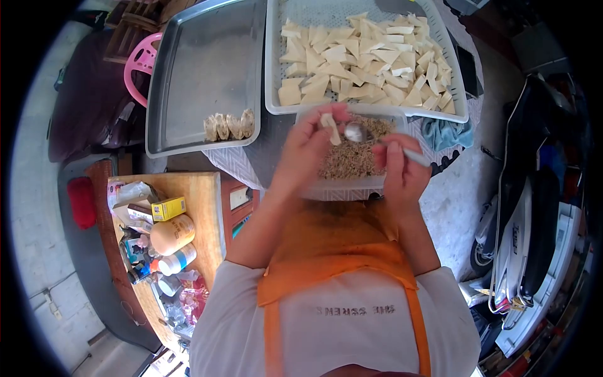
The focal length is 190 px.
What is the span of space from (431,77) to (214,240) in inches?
30.73

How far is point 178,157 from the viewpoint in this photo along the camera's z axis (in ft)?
3.701

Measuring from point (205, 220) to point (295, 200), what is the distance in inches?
18.34

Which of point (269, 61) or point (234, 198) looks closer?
point (269, 61)

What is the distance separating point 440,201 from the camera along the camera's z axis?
102.6 centimetres

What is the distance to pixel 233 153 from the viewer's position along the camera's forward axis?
1.323 feet

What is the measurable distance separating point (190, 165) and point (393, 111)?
1311mm

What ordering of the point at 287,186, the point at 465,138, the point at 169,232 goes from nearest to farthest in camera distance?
the point at 287,186, the point at 465,138, the point at 169,232

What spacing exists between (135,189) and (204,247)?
0.327 m

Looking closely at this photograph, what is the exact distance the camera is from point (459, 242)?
1051mm

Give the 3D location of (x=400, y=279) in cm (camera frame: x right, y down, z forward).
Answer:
(12.4, 10.5, 21.2)

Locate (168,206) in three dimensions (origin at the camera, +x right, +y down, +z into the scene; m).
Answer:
(-0.418, 0.023, 0.482)

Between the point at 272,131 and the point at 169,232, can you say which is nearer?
the point at 272,131

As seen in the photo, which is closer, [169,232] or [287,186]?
[287,186]

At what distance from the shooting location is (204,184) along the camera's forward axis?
1.852ft

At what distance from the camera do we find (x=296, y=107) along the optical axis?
13.02 inches

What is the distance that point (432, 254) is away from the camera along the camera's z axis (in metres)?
0.303

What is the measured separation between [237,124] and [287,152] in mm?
191

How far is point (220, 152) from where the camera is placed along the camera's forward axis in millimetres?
403

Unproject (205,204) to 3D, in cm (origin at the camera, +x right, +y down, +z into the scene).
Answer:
(-32.9, 2.1, 58.0)

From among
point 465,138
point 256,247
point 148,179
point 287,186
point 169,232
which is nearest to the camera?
point 287,186

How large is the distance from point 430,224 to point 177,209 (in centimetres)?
134.8

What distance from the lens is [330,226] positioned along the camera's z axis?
392 millimetres
